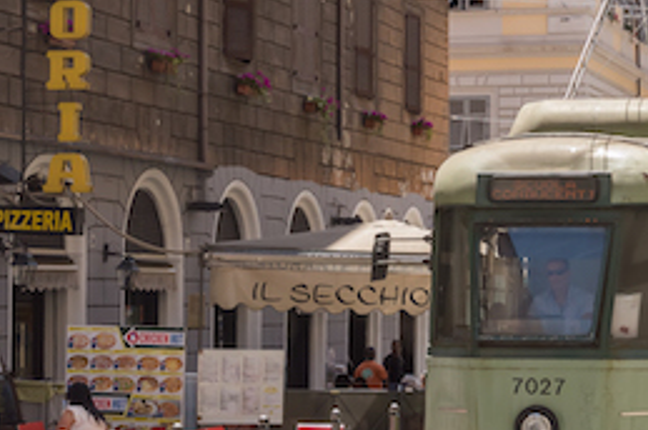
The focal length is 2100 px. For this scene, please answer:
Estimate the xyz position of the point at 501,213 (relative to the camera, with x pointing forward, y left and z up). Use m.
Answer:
(14.46, -1.22, 0.01)

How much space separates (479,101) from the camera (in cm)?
4614

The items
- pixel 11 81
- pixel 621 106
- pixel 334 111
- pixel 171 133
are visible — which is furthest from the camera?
pixel 334 111

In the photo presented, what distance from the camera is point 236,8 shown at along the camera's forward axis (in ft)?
89.0

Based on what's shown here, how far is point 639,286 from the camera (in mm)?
14237

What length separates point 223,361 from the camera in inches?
811

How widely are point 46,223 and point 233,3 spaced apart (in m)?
7.66

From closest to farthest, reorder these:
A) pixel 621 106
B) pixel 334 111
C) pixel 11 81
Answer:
pixel 621 106 < pixel 11 81 < pixel 334 111

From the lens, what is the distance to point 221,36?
88.2 ft

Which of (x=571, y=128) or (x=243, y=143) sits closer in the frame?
(x=571, y=128)

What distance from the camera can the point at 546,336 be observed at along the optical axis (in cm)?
1434

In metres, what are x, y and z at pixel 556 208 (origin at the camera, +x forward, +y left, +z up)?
(14.35, -1.59, 0.04)

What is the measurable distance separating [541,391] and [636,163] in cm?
170

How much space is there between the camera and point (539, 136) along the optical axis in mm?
15068

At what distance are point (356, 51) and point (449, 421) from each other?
17905 mm

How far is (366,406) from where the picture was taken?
22000 mm

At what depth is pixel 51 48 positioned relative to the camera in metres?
21.9

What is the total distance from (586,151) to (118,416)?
700cm

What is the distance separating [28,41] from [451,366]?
27.5 feet

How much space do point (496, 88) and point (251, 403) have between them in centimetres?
2602

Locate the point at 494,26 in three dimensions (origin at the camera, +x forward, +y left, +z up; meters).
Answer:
(46.07, -3.73, 4.15)

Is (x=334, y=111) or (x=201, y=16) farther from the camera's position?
(x=334, y=111)

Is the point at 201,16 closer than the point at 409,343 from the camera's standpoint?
Yes
